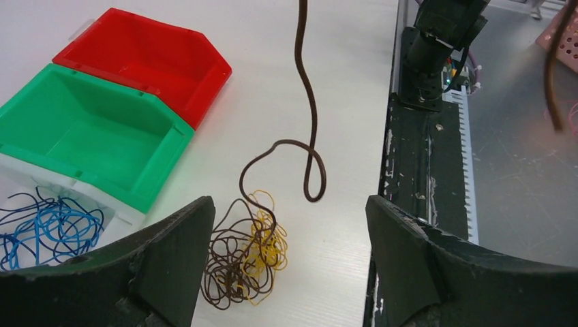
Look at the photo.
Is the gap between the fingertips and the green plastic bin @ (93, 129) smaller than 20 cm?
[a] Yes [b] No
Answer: [b] No
